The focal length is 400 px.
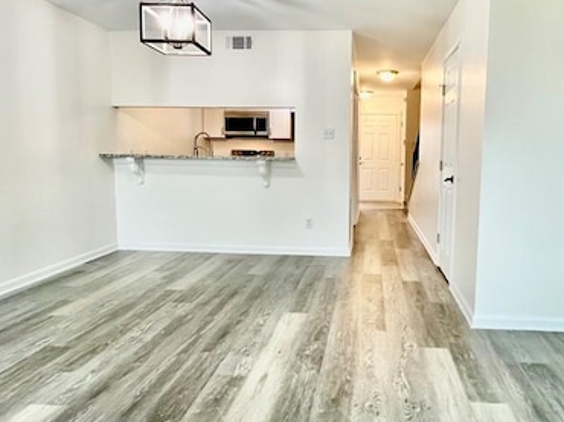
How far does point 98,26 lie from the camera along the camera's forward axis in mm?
4454

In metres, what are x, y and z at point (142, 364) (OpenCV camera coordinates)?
(-0.70, 0.80, 2.32)

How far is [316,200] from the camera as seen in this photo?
14.5 ft

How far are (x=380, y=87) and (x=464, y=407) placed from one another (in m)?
6.82

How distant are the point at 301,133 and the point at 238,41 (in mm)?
1190

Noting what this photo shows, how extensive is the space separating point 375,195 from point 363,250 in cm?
416

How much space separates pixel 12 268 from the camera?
368 cm

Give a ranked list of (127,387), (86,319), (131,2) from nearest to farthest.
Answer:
(127,387) → (86,319) → (131,2)

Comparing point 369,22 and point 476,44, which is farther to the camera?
point 369,22

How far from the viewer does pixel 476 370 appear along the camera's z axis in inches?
79.0

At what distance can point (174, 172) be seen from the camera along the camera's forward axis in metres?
4.77

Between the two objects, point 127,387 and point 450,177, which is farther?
point 450,177

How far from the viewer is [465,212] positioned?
2798 mm

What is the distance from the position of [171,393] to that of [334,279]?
74.1 inches

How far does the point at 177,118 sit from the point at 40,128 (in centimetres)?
217

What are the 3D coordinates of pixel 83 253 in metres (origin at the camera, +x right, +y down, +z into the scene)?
(-1.92, 0.41, 4.44)

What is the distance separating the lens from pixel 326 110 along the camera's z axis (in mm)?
4248

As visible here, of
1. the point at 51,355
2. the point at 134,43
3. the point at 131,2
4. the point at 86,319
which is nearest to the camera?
the point at 51,355

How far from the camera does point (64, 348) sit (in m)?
2.58

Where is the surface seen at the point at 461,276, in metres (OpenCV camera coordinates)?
(1.39, 0.50, 2.90)

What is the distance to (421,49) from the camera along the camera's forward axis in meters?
4.62

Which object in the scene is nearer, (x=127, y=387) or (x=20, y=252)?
(x=127, y=387)

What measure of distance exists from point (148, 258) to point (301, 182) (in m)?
1.79
